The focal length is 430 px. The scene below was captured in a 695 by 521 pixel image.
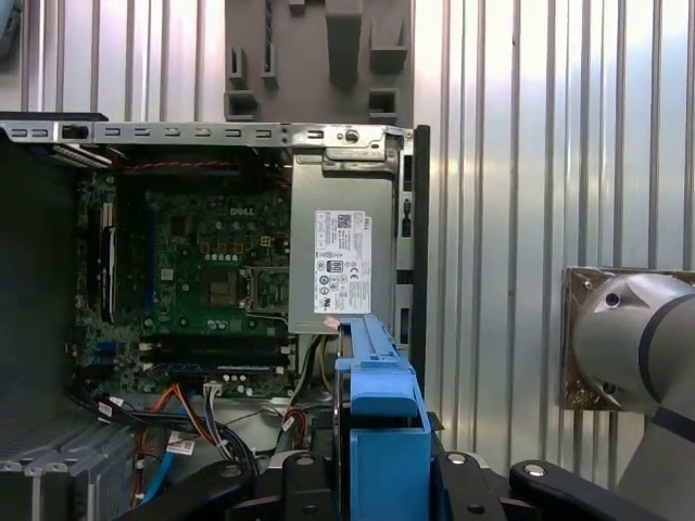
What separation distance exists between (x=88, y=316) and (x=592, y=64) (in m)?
0.630

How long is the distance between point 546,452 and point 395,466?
45.8cm

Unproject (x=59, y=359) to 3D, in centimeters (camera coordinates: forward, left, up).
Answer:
(44.0, 29.6, -9.6)

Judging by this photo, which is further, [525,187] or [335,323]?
[525,187]

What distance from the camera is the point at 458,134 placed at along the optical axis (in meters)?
0.484

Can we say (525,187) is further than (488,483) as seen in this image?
Yes

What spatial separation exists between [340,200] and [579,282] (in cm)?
30.9

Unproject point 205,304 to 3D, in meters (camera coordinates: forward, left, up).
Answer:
(0.466, 0.152, -0.041)

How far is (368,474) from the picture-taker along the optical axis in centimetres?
11.2

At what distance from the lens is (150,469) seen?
0.415 meters

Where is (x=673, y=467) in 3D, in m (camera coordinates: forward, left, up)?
(0.287, -0.221, -0.135)

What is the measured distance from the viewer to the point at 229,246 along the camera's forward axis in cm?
46.6

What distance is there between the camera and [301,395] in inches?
18.33

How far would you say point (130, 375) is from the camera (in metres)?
0.466

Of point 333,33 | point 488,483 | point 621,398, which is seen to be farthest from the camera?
point 621,398

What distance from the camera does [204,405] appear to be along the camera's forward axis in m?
0.426

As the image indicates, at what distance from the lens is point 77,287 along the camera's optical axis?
0.467 m

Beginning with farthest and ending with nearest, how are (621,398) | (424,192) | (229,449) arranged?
1. (621,398)
2. (229,449)
3. (424,192)

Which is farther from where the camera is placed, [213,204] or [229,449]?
[213,204]

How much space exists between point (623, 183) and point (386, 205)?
329 mm

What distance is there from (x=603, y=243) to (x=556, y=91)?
18.0 centimetres

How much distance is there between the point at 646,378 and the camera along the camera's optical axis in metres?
0.380

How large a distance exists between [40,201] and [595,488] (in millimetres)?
480
